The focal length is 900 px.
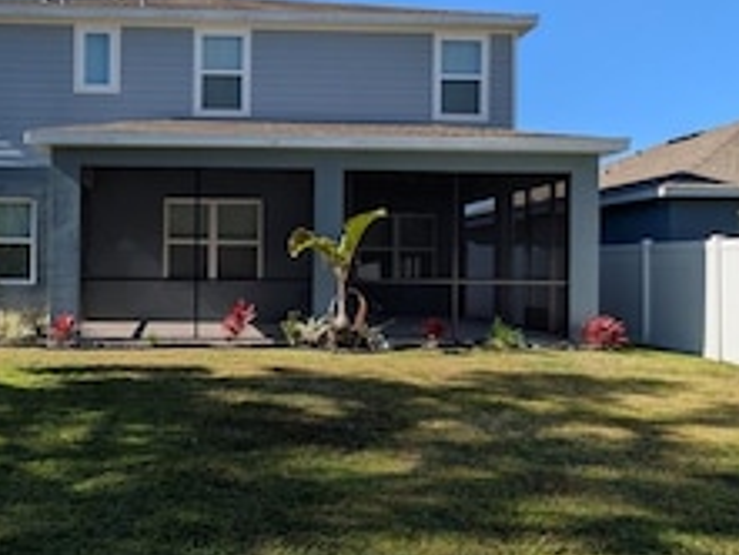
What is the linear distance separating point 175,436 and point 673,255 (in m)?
10.8

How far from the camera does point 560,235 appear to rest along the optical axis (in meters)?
15.8

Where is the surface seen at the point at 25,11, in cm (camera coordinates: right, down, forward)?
(-595, -457, 1467)

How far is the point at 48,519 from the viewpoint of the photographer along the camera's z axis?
4.63 metres

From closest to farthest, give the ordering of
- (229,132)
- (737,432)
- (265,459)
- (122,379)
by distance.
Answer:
(265,459)
(737,432)
(122,379)
(229,132)

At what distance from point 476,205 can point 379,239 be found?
3.73m

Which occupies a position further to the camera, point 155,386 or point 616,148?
point 616,148

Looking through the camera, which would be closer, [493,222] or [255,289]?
[255,289]

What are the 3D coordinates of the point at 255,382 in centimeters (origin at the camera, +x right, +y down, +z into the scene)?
(-128, 112, 962)

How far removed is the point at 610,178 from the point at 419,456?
17.8 meters

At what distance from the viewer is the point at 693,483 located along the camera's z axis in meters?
6.20

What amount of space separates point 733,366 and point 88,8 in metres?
11.6

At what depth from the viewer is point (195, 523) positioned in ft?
15.4

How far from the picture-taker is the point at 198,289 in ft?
55.3

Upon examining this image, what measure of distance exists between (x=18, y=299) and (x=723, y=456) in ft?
38.3

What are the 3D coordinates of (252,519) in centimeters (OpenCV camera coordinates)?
(-66, 129, 481)

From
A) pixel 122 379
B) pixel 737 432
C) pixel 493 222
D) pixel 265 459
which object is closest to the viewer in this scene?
pixel 265 459

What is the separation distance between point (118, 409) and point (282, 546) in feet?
12.4

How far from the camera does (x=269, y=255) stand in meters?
18.1

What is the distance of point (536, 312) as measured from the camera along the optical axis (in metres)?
18.1

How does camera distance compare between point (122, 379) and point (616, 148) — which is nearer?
point (122, 379)

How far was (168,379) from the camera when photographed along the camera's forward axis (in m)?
9.68

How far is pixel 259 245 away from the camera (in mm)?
18082
